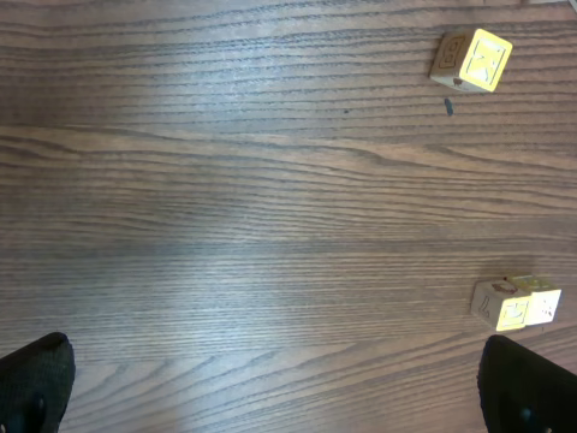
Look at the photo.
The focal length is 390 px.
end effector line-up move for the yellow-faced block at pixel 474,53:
4.8 in to the right; 2.3 in up
